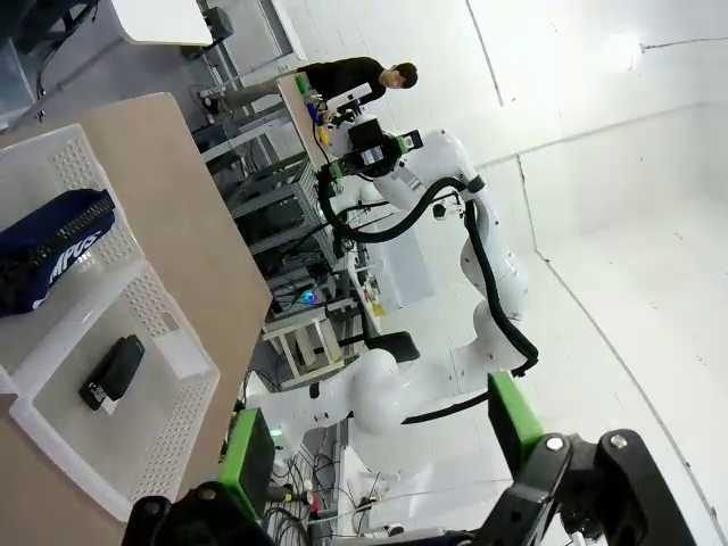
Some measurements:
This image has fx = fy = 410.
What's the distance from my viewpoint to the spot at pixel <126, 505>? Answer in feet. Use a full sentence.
The z-distance from the camera to the spot at pixel <126, 505> is 1.1 ft.
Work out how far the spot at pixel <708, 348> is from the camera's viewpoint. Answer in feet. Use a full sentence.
From where the picture was taken, the spot at pixel <708, 348> is about 6.9 ft away.
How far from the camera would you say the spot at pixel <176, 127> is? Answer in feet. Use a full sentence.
Measured from the camera, the spot at pixel <176, 127> is 2.5 ft away.
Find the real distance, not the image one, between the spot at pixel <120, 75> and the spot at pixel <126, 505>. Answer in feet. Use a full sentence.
From the spot at pixel <120, 75> to the spot at pixel <126, 505> it is 7.0 ft.
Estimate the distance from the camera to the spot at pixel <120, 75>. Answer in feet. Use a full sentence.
The camera's distance to the spot at pixel <120, 75> comes out to 5.6 ft.
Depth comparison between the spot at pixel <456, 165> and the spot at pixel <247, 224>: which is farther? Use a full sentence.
Of the spot at pixel <456, 165> and the spot at pixel <247, 224>, the one with the larger depth is the spot at pixel <247, 224>.
